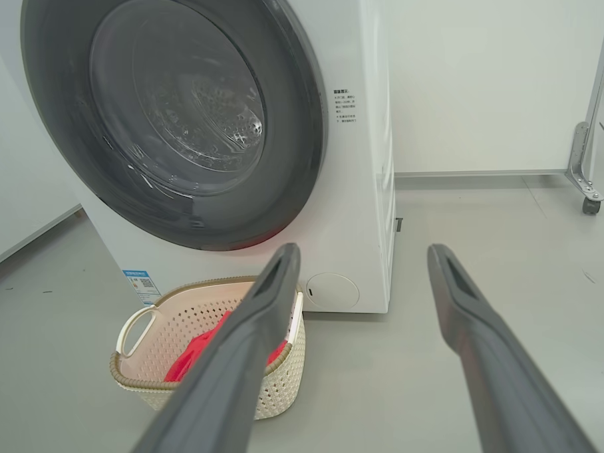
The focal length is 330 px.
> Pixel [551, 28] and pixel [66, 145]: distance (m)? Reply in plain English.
The 3D distance between pixel [551, 28] and pixel [66, 145] comes to 1.068 m.
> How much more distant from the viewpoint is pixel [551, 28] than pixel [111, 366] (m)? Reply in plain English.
The difference in camera distance, pixel [551, 28] minus pixel [111, 366], is 0.233 m.
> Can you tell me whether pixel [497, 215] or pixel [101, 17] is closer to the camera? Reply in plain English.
Depth-wise, of pixel [497, 215] and pixel [101, 17], the nearer is pixel [101, 17].
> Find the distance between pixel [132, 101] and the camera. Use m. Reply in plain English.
The photo places pixel [132, 101] at a depth of 0.562 m.
